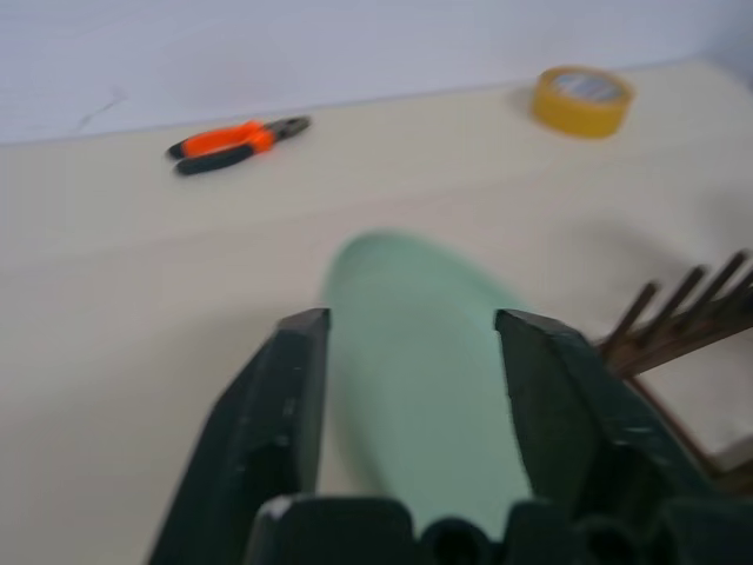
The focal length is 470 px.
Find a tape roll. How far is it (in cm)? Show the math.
Pixel: (579, 100)
Edge pixels: (536, 86), (625, 115)
Apparent size = sqrt((625 - 536)**2 + (115 - 86)**2) = 94 px
Real size ~ 10.3 cm
Depth = focal length * real size / apparent size = 470 * 10.3 / 94 = 51.5 cm
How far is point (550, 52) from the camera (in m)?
0.595
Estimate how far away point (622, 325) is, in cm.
30.8
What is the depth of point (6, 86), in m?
0.427
